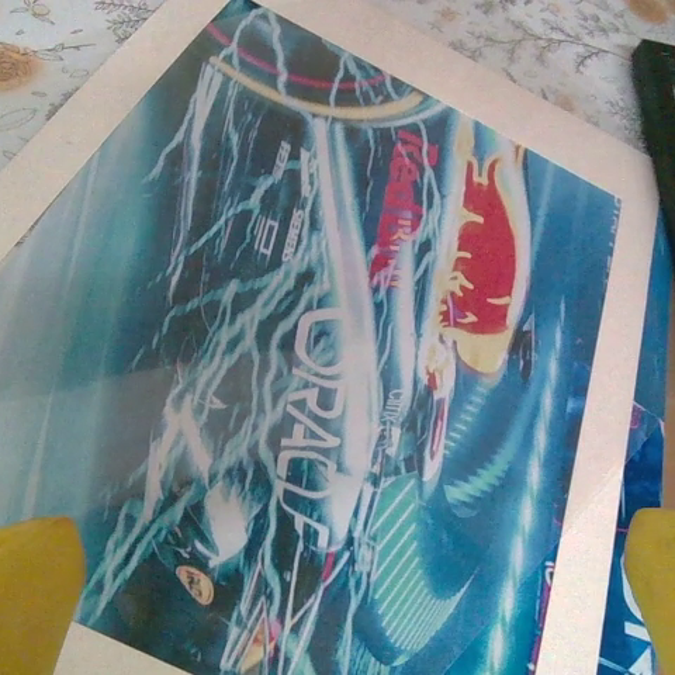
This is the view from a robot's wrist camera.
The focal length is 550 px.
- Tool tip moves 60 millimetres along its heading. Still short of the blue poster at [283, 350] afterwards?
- yep
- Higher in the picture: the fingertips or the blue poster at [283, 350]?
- the blue poster at [283, 350]
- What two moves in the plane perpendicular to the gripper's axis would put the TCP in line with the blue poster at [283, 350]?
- left: 27 millimetres and down: 33 millimetres
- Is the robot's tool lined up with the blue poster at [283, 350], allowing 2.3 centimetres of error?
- nope
